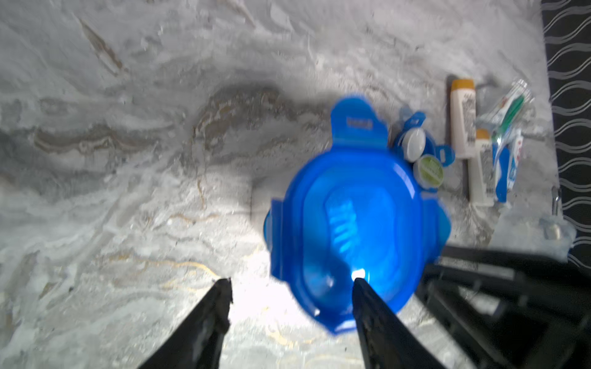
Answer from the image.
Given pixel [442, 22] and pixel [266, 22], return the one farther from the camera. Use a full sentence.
Given pixel [442, 22] and pixel [266, 22], the farther one from the lens is pixel [442, 22].
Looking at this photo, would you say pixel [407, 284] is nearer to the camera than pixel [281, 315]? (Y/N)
Y
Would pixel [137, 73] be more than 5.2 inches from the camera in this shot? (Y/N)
Y
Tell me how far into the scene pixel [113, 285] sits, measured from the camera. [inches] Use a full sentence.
Pixel [113, 285] appears at a camera distance of 7.1 inches.
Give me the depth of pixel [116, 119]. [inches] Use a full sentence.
Pixel [116, 119] is at a depth of 7.4 inches.
